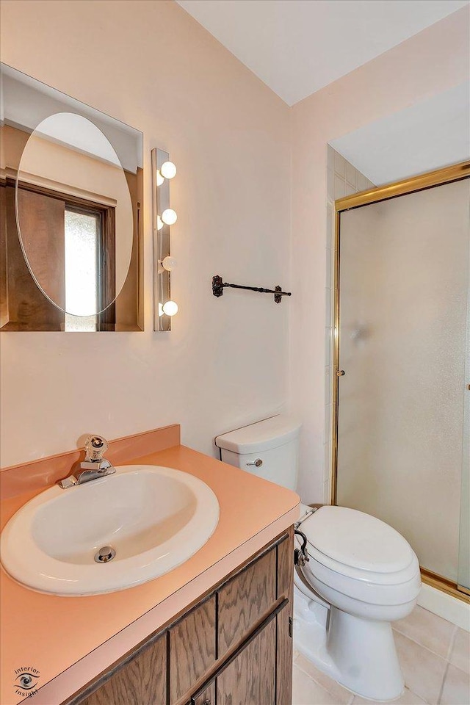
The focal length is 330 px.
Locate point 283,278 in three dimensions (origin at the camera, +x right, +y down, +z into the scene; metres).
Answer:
(0.25, -0.38, 1.73)

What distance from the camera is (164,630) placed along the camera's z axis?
1.81 feet

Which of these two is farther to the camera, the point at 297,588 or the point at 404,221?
the point at 404,221

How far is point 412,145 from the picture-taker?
5.44ft

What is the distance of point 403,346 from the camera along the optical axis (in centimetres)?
170

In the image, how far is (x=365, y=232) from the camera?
1.79m

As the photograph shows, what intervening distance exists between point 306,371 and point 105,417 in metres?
1.06

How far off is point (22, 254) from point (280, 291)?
1.12 m

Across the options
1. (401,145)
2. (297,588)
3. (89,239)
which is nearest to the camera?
(89,239)

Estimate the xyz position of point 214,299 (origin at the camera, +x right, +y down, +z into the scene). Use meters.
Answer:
(-0.08, -0.21, 1.35)

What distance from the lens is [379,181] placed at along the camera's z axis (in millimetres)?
2020

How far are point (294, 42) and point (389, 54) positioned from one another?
0.42m

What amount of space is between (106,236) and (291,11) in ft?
3.63

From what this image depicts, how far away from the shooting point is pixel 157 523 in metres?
0.86

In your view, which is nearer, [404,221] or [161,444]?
[161,444]

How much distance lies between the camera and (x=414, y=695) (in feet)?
3.80

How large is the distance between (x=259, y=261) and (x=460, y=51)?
1061 mm

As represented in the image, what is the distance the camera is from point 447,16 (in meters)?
1.26

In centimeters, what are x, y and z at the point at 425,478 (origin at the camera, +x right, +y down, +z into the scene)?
(96, 63, 167)

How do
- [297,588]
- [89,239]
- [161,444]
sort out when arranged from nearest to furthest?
[89,239], [161,444], [297,588]

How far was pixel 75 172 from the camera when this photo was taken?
0.93 m

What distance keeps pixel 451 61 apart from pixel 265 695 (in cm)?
212
